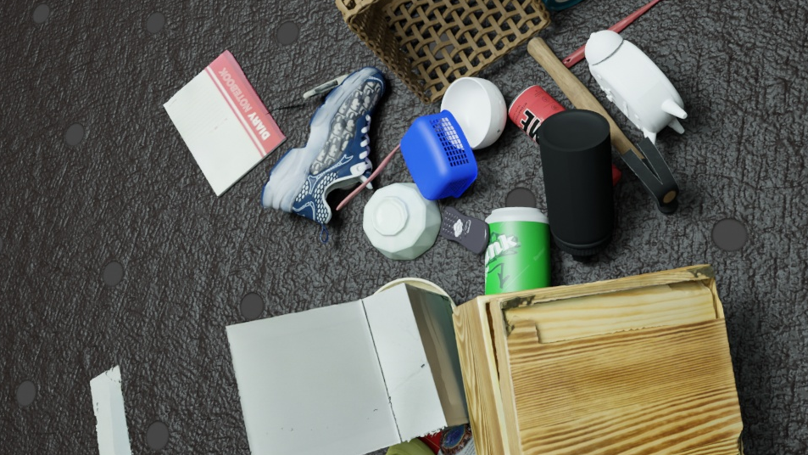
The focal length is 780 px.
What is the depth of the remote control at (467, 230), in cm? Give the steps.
Opposite edges: (441, 218), (488, 241)
Physical span parallel to the image plane ≈ 7.3 cm
Span in pixels = sqrt((488 - 441)^2 + (241 - 218)^2) = 52 px
Distance = focal length * physical span / span in pixels = 780 * 7.3 / 52 = 109.5 cm
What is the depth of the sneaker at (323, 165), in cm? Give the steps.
Opposite edges: (381, 71), (284, 212)
Physical span parallel to the image plane ≈ 25.7 cm
Span in pixels = sqrt((381 - 284)^2 + (212 - 71)^2) = 171 px
Distance = focal length * physical span / span in pixels = 780 * 25.7 / 171 = 117.2 cm
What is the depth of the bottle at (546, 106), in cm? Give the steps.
Opposite edges: (516, 96), (617, 183)
Physical span parallel to the image plane ≈ 18.4 cm
Span in pixels = sqrt((617 - 516)^2 + (183 - 96)^2) = 133 px
Distance = focal length * physical span / span in pixels = 780 * 18.4 / 133 = 107.9 cm
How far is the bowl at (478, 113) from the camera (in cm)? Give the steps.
Opposite edges: (453, 81), (498, 138)
Physical span parallel to the image plane ≈ 10.4 cm
Span in pixels = sqrt((498 - 453)^2 + (138 - 81)^2) = 73 px
Distance = focal length * physical span / span in pixels = 780 * 10.4 / 73 = 111.1 cm
